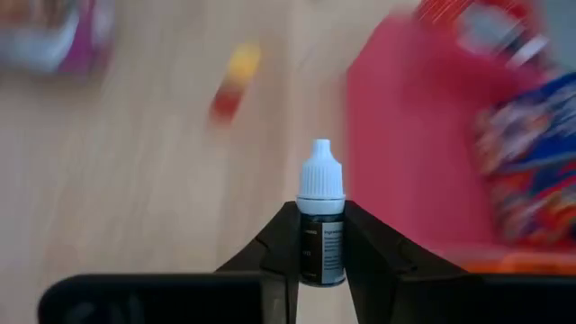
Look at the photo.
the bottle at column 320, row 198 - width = 0.014 metres
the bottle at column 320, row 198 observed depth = 0.093 metres
